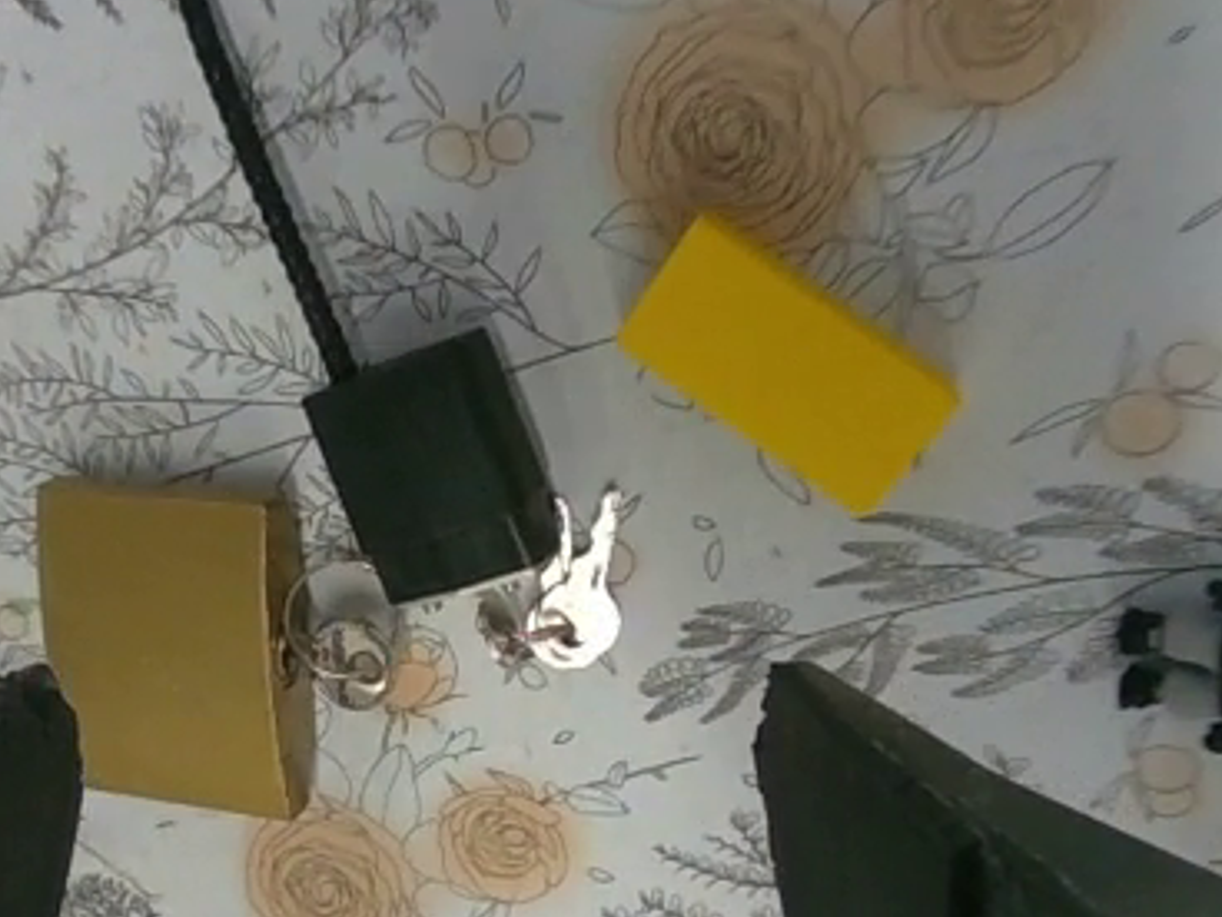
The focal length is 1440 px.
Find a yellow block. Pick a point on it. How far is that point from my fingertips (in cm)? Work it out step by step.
Where the fingertips would meet: at (417, 698), depth ≈ 14.9 cm
Yellow block: at (798, 373), depth ≈ 22.6 cm
Forward = object depth - fingertip depth = 22.6 - 14.9 = 7.7 cm
Right of the fingertips ≈ 6.0 cm
Down from the fingertips ≈ -4.2 cm
Straight-line distance = √(forward² + right² + down²) = √(7.7² + 6.0² + (-4.2)²) = 10.6 cm
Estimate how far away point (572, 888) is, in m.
0.284
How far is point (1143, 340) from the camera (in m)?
0.220
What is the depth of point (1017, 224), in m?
0.221
